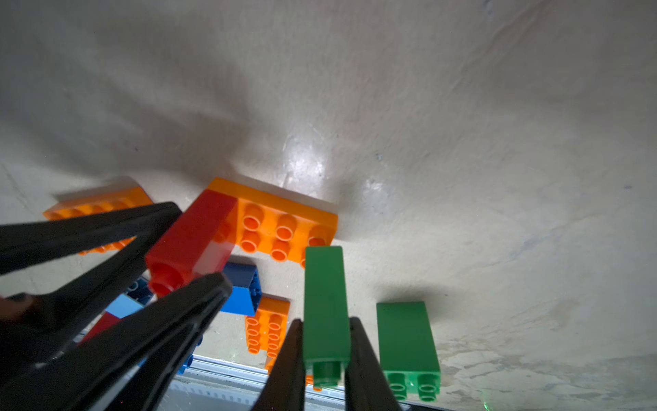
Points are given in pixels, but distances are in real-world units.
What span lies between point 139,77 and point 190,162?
36 mm

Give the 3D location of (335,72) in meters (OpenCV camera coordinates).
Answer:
(0.004, -0.044, 0.083)

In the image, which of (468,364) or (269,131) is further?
(468,364)

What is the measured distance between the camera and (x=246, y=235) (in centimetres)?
11.4

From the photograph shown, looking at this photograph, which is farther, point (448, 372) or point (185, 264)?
point (448, 372)

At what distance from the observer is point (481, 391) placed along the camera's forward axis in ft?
0.741

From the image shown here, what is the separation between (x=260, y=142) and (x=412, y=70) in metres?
0.065

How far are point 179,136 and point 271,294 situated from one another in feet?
0.370

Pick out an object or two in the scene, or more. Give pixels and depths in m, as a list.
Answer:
- narrow green brick (325, 303): 0.082 m
- red brick (192, 242): 0.090 m
- orange brick (285, 228): 0.112 m

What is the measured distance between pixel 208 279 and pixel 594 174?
0.155m

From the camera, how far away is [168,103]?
9.6 cm

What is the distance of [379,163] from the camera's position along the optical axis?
10.1 cm

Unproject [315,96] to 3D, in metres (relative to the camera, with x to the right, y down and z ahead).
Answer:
(-0.004, -0.038, 0.088)

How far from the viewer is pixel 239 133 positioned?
0.100 meters

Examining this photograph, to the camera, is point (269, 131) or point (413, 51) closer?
point (413, 51)

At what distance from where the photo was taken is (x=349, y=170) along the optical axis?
0.104m

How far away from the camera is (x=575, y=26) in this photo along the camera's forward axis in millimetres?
69

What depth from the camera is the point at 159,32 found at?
0.268ft
